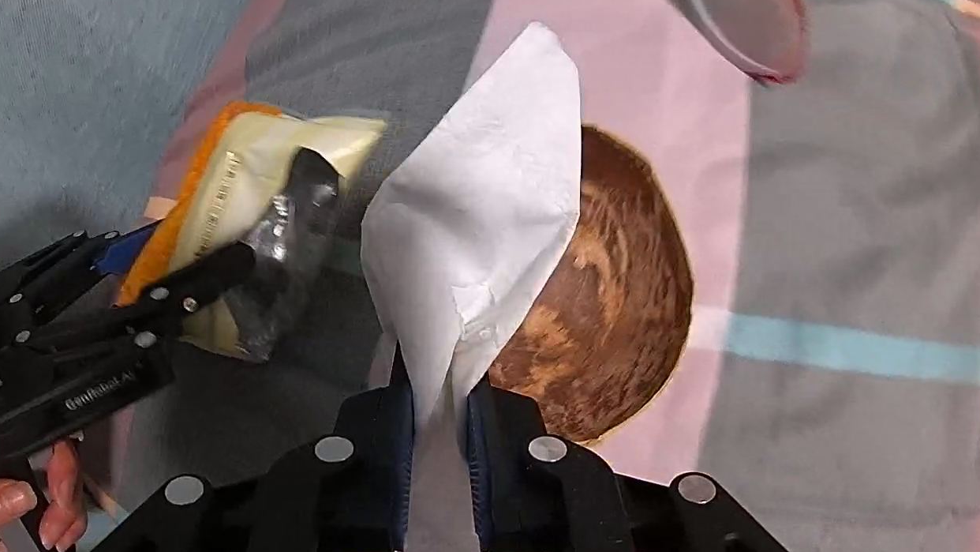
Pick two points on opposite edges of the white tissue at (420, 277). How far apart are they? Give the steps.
Physical size ≈ 4.5 cm
Edge pixels: (361, 260), (529, 308)
Apparent size = √((529 − 361)² + (308 − 260)²) = 175 px
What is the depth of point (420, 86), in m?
0.233
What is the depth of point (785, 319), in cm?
14.2
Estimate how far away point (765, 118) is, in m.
0.166
